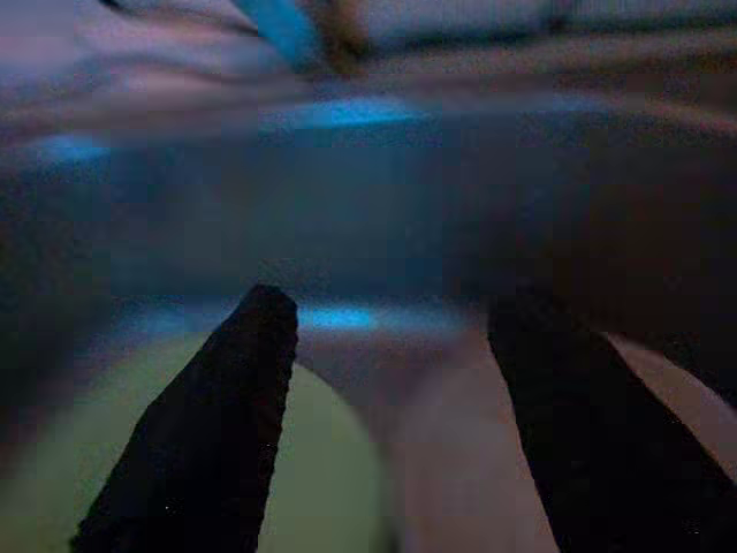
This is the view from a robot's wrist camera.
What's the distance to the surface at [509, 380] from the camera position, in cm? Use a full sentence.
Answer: Measured from the camera, the surface at [509, 380] is 9.0 cm away.
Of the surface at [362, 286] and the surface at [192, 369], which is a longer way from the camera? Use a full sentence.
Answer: Of the two, the surface at [362, 286] and the surface at [192, 369], the farther is the surface at [362, 286].
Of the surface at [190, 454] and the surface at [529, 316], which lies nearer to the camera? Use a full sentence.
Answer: Depth-wise, of the surface at [190, 454] and the surface at [529, 316], the nearer is the surface at [190, 454].
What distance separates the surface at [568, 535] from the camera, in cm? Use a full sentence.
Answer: From the lens, the surface at [568, 535] is about 6.7 cm away.
